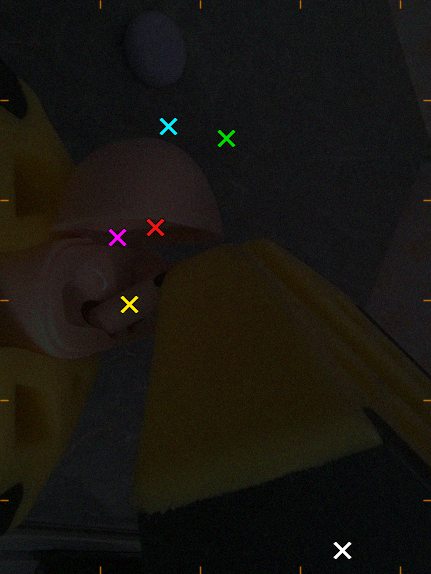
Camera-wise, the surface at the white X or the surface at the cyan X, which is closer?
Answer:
the surface at the white X
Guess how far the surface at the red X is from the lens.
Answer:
7.2cm
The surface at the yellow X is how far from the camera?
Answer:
7.7cm
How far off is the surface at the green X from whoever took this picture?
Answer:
40.3cm
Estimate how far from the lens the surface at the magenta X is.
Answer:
7.9cm
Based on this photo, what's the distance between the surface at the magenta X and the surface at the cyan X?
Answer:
30.1cm
